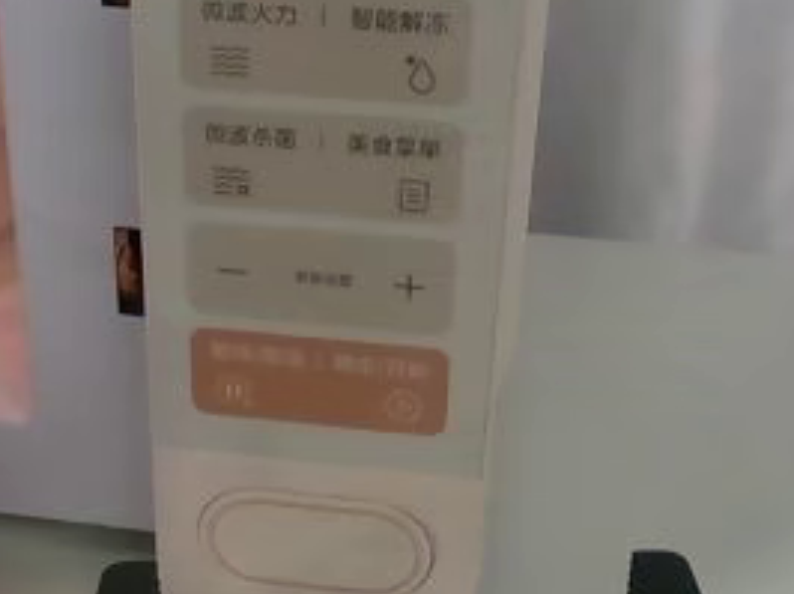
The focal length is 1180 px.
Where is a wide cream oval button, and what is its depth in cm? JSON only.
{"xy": [285, 538], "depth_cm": 28.7}
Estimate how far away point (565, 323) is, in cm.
47.1
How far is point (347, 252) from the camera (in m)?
0.253
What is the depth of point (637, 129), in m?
0.614
